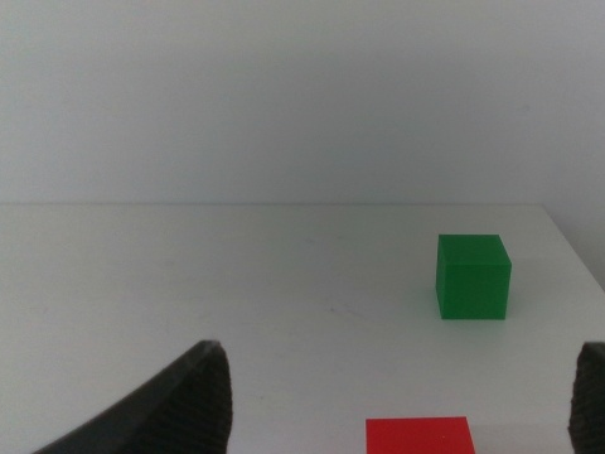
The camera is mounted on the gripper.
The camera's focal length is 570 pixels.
Say whether the green cube is left of the gripper. (yes/no)
=> No
What is the projected distance from the fingertips to the green cube along the approach direction?
=> Approx. 294 millimeters
